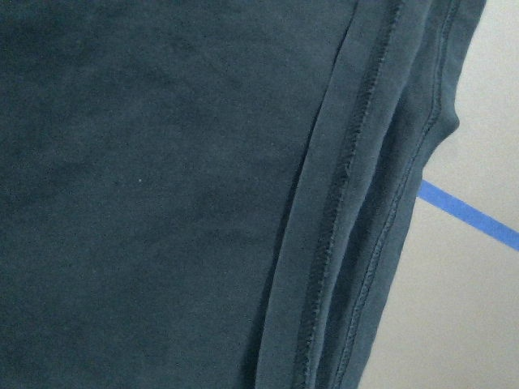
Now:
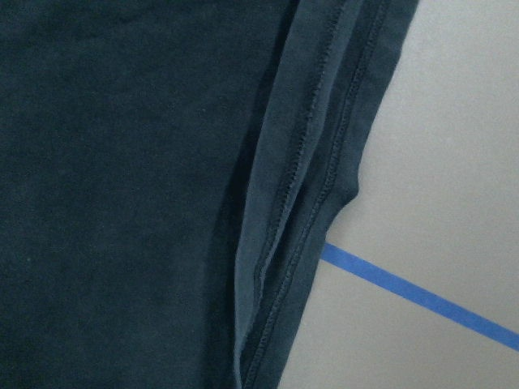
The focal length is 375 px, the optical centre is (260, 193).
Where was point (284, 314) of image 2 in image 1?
[387, 250]
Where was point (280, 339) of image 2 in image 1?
[383, 277]
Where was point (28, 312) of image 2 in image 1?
[136, 241]
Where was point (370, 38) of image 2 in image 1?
out of view
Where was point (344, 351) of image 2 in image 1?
[441, 293]
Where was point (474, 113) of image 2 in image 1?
out of view
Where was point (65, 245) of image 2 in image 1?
[175, 171]
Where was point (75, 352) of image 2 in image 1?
[182, 287]
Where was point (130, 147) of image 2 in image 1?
[241, 72]
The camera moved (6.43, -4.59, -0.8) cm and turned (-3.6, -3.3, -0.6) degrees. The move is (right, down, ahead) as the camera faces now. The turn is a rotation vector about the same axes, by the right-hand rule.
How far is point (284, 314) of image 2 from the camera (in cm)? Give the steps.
In image 1: (387, 250)
Lens distortion: small
Without the rotation = (387, 250) rotated by (3.6, 3.3, 0.6) degrees = (410, 228)
Disparity in x = 410 − 284 = 126 px
Pixels from centre = 410 − 260 = 150 px
Depth = (focal length × move right − pixels from centre × move ahead) ÷ disparity = (375 × 6.43 − 150 × (-0.8)) ÷ 126 = (2411.25 − (-120)) ÷ 126 = 2531.25 ÷ 126 = 20.1 cm
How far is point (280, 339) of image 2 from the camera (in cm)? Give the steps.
In image 1: (383, 277)
Lens distortion: small
Without the rotation = (383, 277) rotated by (3.6, 3.3, 0.6) degrees = (405, 255)
Disparity in x = 405 − 280 = 125 px
Pixels from centre = 405 − 260 = 145 px
Depth = (focal length × move right − pixels from centre × move ahead) ÷ disparity = (375 × 6.43 − 145 × (-0.8)) ÷ 125 = (2411.25 − (-116)) ÷ 125 = 2527.25 ÷ 125 = 20.2 cm
